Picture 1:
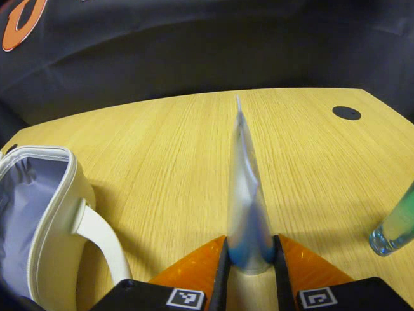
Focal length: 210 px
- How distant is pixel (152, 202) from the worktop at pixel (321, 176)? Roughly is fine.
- About 17 cm
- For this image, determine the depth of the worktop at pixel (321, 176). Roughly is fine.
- About 18 cm
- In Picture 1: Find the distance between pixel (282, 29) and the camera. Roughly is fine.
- About 28 cm
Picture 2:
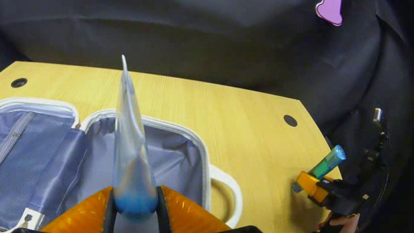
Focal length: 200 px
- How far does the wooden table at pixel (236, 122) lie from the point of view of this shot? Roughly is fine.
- About 48 cm
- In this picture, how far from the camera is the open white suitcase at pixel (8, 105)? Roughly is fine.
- About 21 cm
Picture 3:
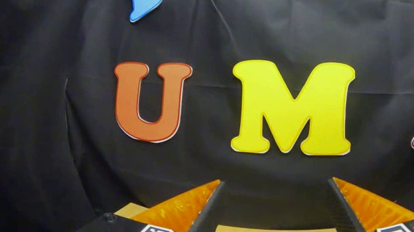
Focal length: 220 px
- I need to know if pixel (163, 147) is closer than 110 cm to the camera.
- Yes
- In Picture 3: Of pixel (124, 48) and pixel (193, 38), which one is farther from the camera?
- Pixel (124, 48)
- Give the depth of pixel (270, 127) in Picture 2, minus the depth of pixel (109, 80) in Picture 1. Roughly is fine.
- 12 cm
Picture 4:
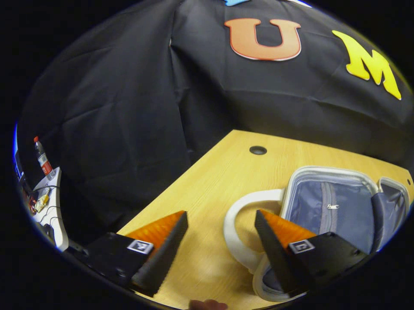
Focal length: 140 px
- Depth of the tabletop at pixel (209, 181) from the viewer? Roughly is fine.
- About 25 cm
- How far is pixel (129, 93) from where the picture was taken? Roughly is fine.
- About 40 cm
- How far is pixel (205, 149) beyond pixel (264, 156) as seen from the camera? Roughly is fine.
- About 31 cm
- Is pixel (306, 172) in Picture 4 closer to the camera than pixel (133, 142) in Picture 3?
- Yes
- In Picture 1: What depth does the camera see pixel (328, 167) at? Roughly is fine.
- About 19 cm
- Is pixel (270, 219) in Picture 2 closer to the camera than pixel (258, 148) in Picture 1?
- No
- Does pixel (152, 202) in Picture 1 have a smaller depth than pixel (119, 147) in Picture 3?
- Yes
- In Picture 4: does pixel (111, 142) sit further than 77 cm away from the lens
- No
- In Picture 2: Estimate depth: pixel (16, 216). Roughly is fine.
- About 11 cm
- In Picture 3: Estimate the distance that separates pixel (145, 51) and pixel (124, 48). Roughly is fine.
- About 11 cm
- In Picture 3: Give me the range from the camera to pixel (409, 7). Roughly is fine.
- About 34 cm
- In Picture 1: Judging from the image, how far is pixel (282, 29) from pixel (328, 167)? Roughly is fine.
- About 30 cm
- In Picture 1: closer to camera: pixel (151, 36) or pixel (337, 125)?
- Pixel (337, 125)
